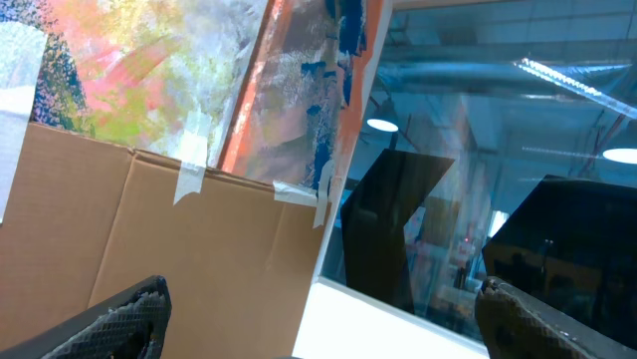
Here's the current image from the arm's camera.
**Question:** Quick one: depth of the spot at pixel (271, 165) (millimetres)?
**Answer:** Roughly 740 mm.

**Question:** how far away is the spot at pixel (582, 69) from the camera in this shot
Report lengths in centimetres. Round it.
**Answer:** About 75 cm from the camera.

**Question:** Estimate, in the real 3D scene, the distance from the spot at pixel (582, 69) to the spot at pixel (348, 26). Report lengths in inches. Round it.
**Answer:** About 23 in.

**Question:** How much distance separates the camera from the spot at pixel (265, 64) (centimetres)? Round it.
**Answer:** 67 cm, roughly.

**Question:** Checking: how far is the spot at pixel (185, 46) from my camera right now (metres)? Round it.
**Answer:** I'd estimate 0.52 m.

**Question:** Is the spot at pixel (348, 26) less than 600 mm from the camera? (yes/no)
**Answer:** no

